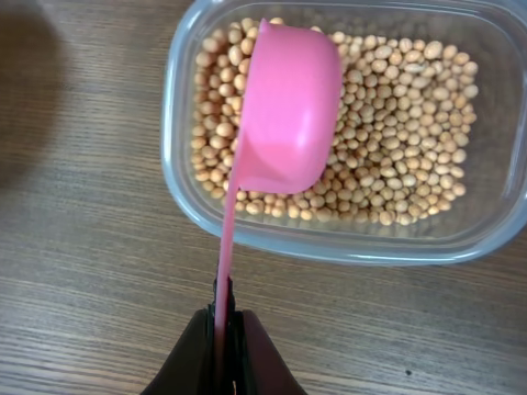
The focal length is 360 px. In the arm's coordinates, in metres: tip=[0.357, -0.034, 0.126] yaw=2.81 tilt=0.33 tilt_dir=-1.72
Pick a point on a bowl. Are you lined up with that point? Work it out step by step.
Bowl: at (504, 31)
Where the gripper would land: (225, 327)
Gap right in the picture: about 0.109 m
Gap up in the picture: about 0.098 m
Picture right, in the arm's axes = (cos(yaw), sin(yaw)) = (cos(2.81), sin(2.81)) = (-0.946, 0.326)
Picture up, in the arm's axes = (-sin(yaw), cos(yaw)) = (-0.326, -0.946)
Move = gap right * picture right + gap up * picture up = 0.109 * (-0.946, 0.326) + 0.098 * (-0.326, -0.946) = (-0.135, -0.057) m
New position = tip + move = (0.357, -0.034) + (-0.135, -0.057) = (0.222, -0.091) m
Distance to move = sqrt((-0.135)^2 + (-0.057)^2) = 0.147 m
Lined up (within 0.02 m)? 0.147 >= 0.02, so no
